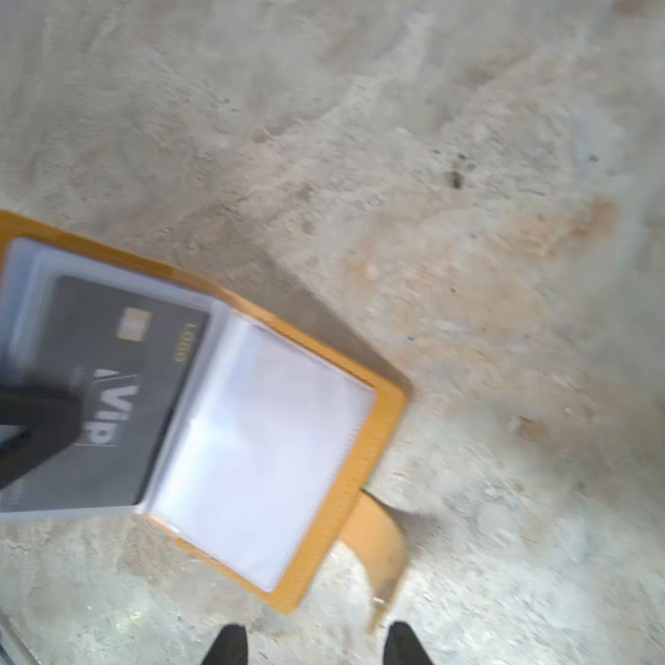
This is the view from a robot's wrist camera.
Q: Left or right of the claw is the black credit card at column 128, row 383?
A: It's left for the black credit card at column 128, row 383.
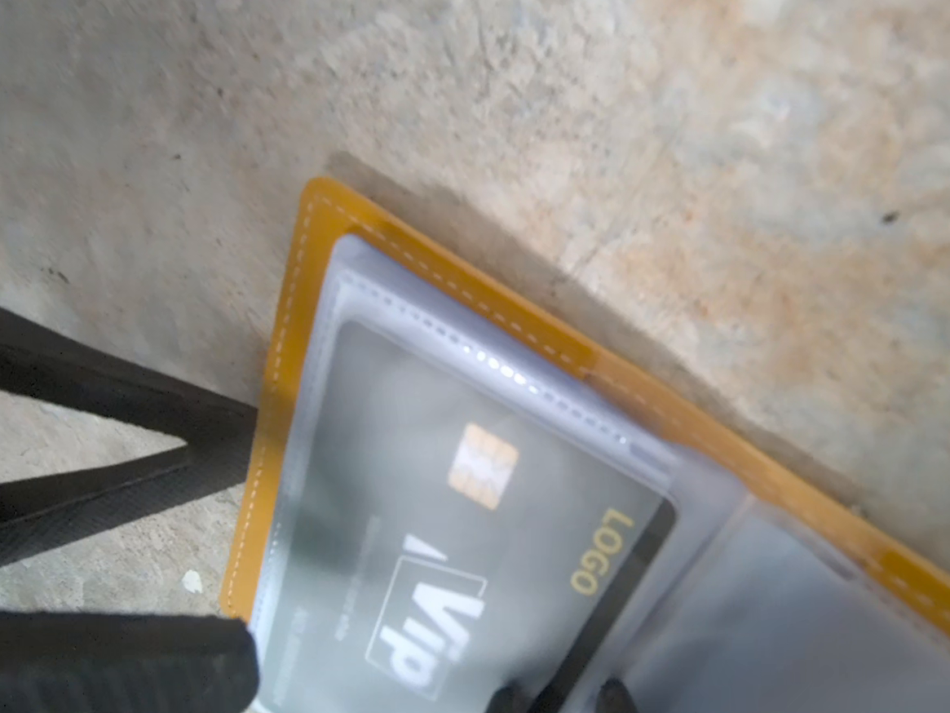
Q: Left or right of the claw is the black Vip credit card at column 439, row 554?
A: It's left for the black Vip credit card at column 439, row 554.
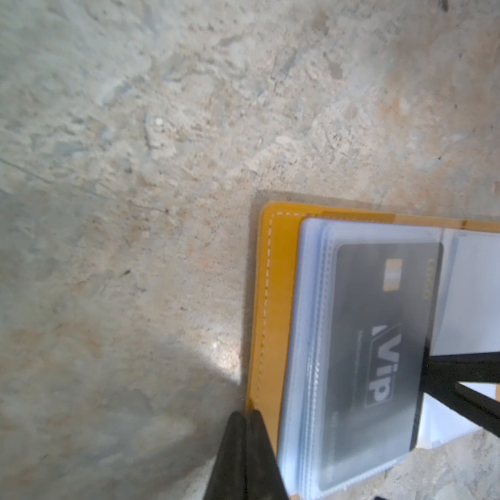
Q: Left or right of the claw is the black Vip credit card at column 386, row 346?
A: It's right for the black Vip credit card at column 386, row 346.
